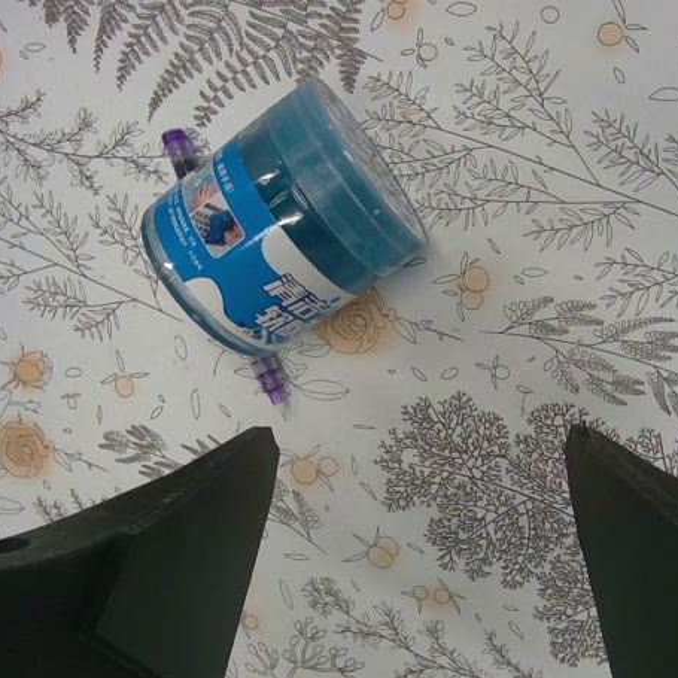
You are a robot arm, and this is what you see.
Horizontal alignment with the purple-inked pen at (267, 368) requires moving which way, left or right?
left

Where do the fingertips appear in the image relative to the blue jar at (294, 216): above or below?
below

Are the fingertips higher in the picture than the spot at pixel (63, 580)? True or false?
true

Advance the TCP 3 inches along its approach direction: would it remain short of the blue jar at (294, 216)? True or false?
false

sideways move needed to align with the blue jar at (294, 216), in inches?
1.4 to the left

